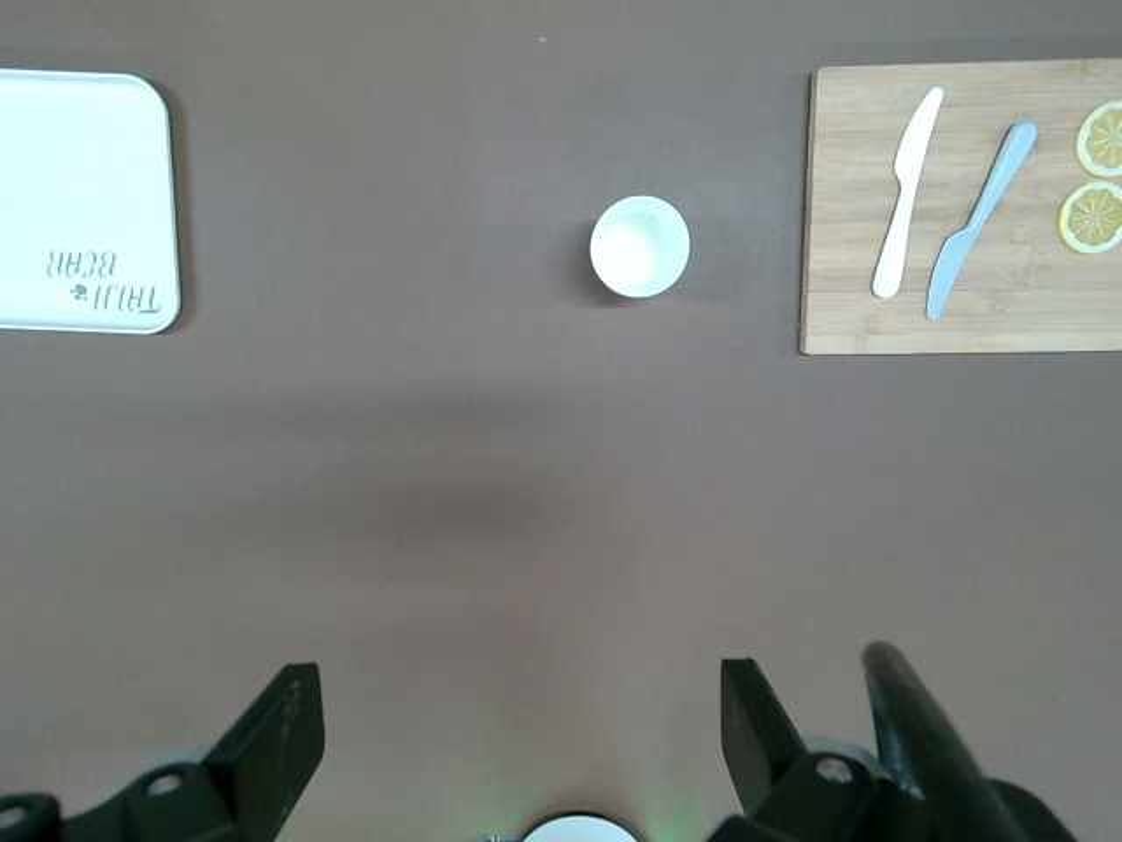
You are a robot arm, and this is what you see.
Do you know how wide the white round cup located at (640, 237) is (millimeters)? 77mm
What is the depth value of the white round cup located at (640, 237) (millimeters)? 559mm
